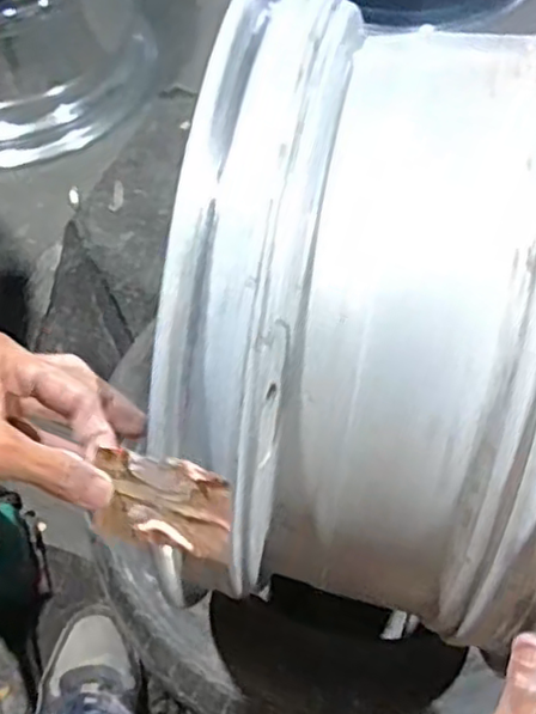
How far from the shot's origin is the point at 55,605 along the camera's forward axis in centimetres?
78.3

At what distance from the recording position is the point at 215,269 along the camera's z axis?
1.302ft

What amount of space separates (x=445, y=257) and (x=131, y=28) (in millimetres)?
943

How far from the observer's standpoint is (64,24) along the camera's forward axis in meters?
1.16

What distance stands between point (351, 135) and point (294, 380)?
0.438 ft

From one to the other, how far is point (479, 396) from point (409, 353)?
4.1cm

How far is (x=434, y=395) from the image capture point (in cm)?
40.0

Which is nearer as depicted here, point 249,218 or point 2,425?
point 2,425

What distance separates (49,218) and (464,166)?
0.88 metres

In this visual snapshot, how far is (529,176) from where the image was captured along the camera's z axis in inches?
15.98

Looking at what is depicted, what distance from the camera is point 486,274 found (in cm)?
39.6

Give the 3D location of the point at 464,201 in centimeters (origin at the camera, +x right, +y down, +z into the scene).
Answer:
(9.9, -7.7, 41.1)

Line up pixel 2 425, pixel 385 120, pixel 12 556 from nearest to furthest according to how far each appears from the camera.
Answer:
pixel 2 425 → pixel 385 120 → pixel 12 556

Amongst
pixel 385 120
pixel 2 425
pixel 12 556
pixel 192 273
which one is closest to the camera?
pixel 2 425

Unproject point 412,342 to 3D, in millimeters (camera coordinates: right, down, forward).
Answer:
(73, -6, 401)

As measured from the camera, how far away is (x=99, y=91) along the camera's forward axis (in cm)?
123.7

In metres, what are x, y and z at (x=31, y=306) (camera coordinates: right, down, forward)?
(-0.325, -0.066, 1.058)

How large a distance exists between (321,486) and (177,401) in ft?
0.33

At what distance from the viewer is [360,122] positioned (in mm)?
436

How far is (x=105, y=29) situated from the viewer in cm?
118.2

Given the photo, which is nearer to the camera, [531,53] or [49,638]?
[531,53]

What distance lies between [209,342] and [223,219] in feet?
0.20

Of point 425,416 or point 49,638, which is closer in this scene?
point 425,416
